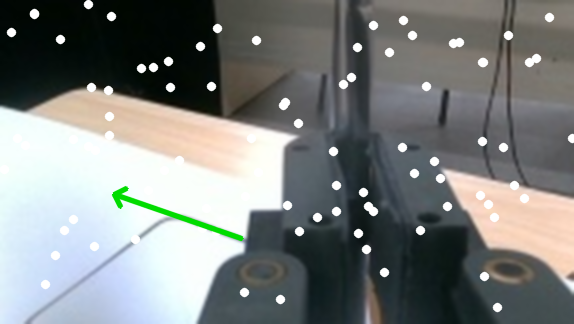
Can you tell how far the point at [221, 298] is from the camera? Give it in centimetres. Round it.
7
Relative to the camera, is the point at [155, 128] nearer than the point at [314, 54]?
Yes
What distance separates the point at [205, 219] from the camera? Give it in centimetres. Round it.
36
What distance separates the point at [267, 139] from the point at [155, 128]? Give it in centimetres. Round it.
11
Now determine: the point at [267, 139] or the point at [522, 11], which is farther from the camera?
point at [522, 11]
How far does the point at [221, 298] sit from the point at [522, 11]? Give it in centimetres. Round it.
137
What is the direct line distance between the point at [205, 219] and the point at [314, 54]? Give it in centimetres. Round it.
133
